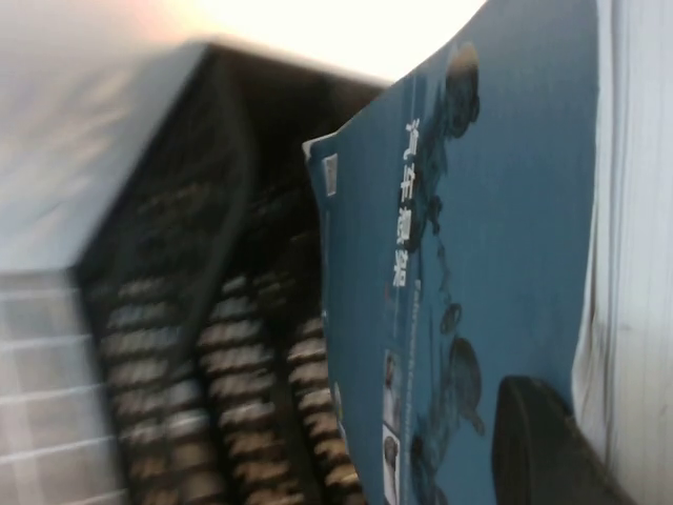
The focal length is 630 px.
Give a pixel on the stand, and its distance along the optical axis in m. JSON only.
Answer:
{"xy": [211, 264], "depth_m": 0.347}

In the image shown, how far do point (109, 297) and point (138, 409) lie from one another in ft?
0.273

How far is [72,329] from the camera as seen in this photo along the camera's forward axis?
1.628 ft

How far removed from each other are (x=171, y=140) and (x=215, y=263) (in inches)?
3.55

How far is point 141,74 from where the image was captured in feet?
1.188

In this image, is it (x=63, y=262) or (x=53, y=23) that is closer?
(x=53, y=23)

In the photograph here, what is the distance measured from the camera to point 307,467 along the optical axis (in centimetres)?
45.7

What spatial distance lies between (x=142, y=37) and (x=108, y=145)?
0.089 meters

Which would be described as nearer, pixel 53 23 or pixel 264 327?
pixel 53 23

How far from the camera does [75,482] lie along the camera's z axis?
0.440 metres

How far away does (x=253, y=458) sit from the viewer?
1.508 feet

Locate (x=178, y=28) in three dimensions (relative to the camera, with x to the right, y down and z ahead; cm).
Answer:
(-8.7, -12.3, 34.4)

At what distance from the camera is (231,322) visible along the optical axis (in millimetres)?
488

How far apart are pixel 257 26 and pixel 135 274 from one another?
17.9cm

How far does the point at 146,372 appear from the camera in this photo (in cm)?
41.5

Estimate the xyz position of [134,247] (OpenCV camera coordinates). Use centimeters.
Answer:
(-13.6, -0.5, 42.2)

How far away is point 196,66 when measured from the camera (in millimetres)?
364
